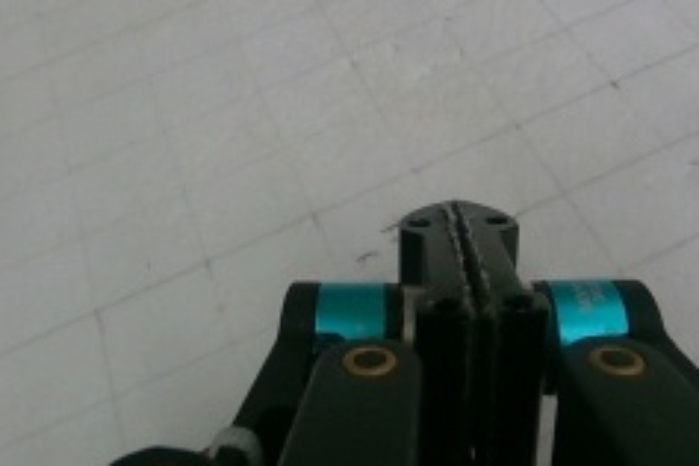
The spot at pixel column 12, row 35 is 0.0 cm above the table.
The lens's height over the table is 11.0 cm.
